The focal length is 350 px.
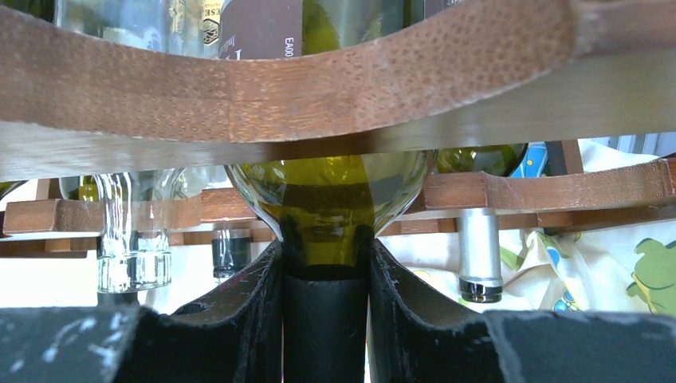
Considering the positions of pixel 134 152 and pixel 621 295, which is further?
pixel 621 295

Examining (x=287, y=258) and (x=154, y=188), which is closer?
(x=287, y=258)

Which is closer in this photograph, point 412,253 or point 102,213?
point 102,213

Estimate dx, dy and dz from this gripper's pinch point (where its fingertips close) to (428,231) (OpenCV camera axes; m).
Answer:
(0.069, 0.007, 0.099)

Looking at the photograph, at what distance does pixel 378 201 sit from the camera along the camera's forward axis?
0.094 metres

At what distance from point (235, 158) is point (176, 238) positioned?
0.740ft

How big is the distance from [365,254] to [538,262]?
0.691 feet

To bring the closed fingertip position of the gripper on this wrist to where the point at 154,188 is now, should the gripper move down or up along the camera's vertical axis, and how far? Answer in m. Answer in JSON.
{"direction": "up", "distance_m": 0.023}

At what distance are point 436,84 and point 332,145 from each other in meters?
0.022

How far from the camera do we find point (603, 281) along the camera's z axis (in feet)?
0.723

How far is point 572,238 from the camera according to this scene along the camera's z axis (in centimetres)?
25.5

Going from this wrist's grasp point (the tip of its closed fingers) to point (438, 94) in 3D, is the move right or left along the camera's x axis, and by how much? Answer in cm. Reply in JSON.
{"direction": "right", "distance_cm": 1.8}

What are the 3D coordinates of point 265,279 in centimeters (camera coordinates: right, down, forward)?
(-1.9, 2.3, 9.2)

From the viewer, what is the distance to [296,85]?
60 millimetres

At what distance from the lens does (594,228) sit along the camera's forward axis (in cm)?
21.7

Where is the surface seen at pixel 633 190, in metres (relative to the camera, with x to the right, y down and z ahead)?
(0.123, -0.002, 0.142)

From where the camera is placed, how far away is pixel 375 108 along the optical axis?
0.056 m

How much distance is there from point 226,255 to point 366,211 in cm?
18.8

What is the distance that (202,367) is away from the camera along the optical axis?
3.9 cm

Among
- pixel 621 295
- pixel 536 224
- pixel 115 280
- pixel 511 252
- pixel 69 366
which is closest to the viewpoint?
pixel 69 366

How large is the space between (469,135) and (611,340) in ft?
0.125

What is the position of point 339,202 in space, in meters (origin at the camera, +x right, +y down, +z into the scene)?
(0.000, 0.002, 0.091)

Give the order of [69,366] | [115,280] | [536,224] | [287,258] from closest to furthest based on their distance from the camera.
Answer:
[69,366] → [287,258] → [115,280] → [536,224]

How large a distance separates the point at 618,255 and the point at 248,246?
254 millimetres

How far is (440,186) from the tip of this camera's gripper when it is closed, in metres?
0.052

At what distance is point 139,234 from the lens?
0.158 meters

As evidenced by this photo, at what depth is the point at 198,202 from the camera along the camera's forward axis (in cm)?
15.5
